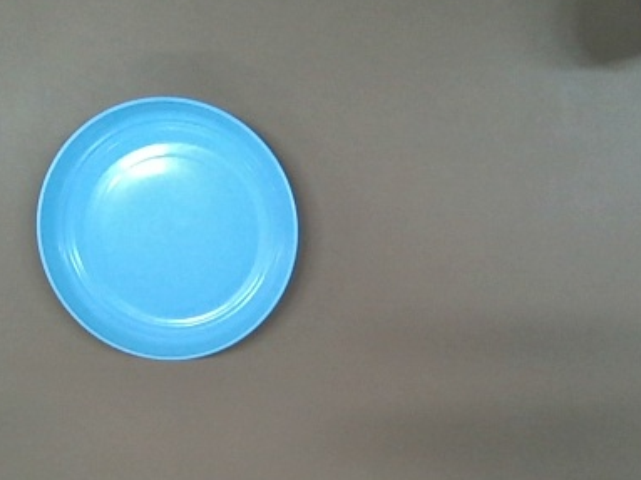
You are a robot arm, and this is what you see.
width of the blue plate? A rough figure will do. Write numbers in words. twenty centimetres
